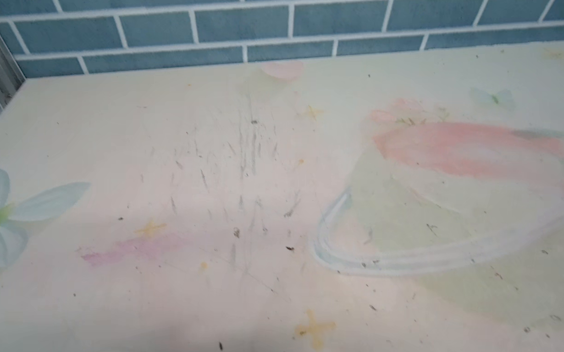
[INFO] the spot at (295, 94) ↔ the spot at (23, 335) distance (inches): 12.4
[INFO] the spot at (494, 324) observed depth (inches): 7.2
[INFO] the spot at (304, 121) distance from the spot at (494, 324) (inches): 8.8
[INFO] the spot at (10, 345) to the spot at (217, 96) dist (inches): 11.0
[INFO] distant one of the spot at (10, 345), the spot at (217, 96): spot at (217, 96)
